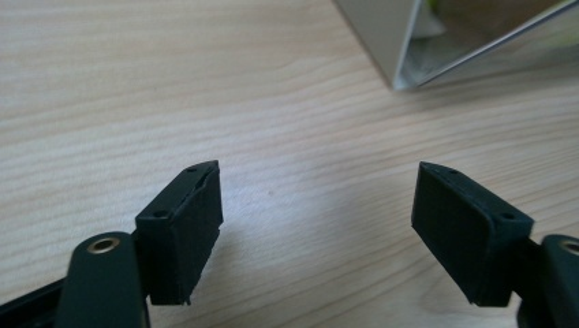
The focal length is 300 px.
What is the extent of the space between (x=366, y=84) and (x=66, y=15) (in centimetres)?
17.6

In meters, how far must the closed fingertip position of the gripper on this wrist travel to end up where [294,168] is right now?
0.020

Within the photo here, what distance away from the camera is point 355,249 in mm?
116

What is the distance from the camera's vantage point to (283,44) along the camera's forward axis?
0.564ft

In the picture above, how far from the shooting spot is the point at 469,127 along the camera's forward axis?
15.1cm

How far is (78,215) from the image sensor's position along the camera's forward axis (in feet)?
0.373

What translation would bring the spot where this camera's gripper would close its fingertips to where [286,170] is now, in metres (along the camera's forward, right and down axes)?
(0.017, -0.011, -0.005)

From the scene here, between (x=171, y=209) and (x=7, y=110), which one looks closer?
(x=171, y=209)

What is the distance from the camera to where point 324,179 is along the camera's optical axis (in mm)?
130

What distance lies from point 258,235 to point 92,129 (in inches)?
3.57

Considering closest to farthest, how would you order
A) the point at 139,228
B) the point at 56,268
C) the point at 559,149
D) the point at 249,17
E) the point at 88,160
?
the point at 139,228
the point at 56,268
the point at 88,160
the point at 559,149
the point at 249,17

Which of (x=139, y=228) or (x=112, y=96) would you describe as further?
(x=112, y=96)

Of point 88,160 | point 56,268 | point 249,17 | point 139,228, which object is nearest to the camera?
point 139,228

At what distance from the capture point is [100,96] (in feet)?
0.468

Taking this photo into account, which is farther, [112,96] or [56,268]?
[112,96]

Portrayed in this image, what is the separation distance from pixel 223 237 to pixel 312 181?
0.143 ft

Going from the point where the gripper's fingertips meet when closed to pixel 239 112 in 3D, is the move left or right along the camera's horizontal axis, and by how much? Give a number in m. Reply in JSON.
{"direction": "left", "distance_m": 0.034}

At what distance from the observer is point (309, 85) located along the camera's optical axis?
0.157m

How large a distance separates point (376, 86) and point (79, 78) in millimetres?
153

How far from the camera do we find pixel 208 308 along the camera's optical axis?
10.1cm

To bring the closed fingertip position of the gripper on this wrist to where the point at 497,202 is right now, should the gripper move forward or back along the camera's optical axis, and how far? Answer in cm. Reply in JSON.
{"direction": "back", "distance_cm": 4.4}

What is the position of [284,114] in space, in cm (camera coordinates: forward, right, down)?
(14.6, -0.2, -2.5)

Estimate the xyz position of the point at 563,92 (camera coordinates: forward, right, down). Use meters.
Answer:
(0.168, 0.156, -0.041)

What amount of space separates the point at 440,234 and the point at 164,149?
0.367 feet

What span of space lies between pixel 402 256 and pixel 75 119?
154 mm

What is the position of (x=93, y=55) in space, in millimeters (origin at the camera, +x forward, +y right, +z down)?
(156, -104, -58)

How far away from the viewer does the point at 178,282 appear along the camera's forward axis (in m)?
0.067
